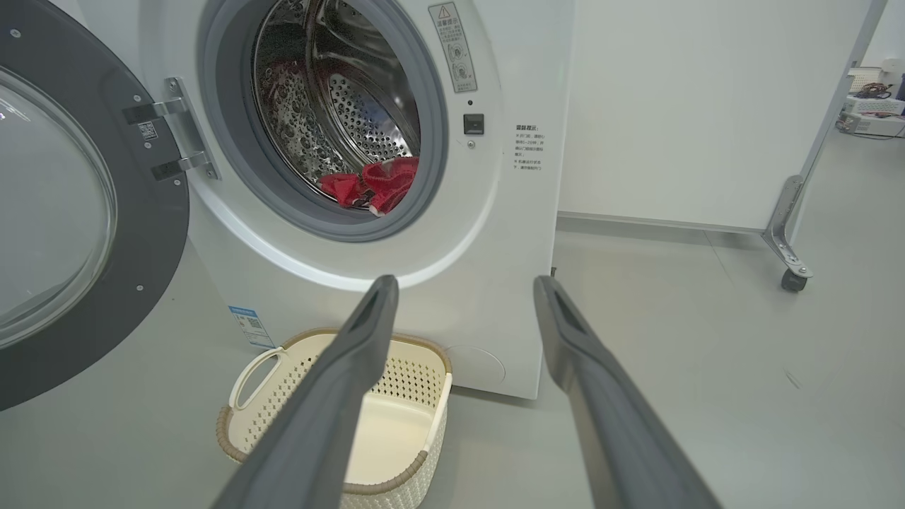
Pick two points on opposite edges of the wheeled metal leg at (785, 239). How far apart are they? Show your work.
Actual span ≈ 23.3 cm
Endpoints: (781, 191), (790, 291)
Span in the image = √((790 - 781)² + (291 - 191)²) = 100 px
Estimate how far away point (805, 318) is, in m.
0.680
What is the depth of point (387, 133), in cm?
71.0
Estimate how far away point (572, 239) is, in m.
0.972
